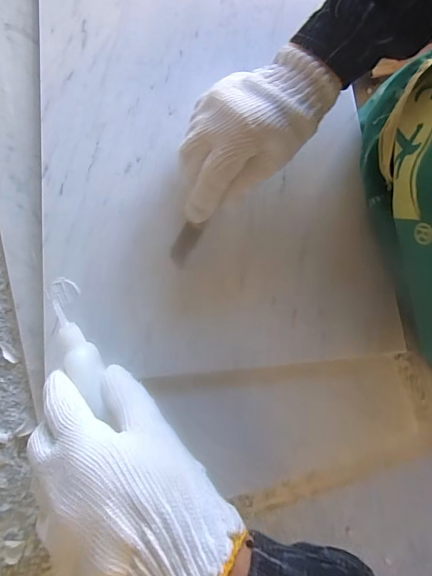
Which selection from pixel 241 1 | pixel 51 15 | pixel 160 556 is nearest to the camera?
pixel 160 556

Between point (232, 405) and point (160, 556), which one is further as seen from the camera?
point (232, 405)

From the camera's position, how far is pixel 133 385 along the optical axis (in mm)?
299

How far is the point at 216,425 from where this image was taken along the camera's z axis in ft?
1.227

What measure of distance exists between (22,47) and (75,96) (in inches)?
3.27

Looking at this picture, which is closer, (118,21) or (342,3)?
(342,3)

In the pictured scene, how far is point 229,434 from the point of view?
1.230 feet

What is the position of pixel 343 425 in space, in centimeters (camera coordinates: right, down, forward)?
(10.2, 10.7, 38.8)

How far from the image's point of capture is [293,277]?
0.380 metres

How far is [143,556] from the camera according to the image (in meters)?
0.237

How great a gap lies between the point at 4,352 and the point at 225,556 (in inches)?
9.01

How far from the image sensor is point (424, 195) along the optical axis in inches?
10.25

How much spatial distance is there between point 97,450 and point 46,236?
0.181m

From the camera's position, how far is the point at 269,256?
1.251 feet

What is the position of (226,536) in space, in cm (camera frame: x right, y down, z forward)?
(0.2, 12.2, 24.3)

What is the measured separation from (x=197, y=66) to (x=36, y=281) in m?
0.253

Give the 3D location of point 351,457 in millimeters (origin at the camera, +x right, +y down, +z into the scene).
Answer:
(108, 133, 394)

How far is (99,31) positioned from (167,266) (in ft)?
0.795

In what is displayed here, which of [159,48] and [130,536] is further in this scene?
[159,48]

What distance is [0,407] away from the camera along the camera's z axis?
0.350 m

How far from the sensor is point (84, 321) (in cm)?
34.0

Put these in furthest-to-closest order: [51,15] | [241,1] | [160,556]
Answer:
[241,1], [51,15], [160,556]

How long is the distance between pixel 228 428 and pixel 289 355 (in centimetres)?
7.9
